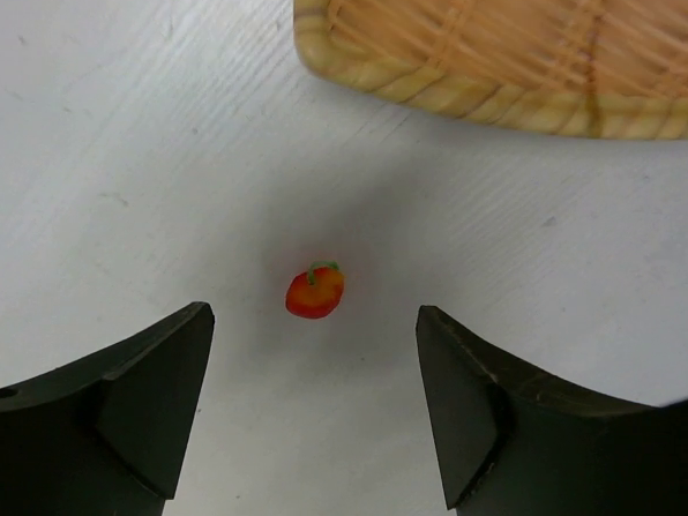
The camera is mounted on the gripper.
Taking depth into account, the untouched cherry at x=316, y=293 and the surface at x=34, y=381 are 11.1 cm apart.
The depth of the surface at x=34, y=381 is 8.2 cm.
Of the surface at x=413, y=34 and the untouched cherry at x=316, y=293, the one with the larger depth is the untouched cherry at x=316, y=293.
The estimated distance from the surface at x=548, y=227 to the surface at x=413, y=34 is 10.1 cm.
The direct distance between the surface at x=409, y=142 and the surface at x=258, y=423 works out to 15.3 cm.
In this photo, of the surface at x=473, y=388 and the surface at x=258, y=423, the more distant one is the surface at x=258, y=423.
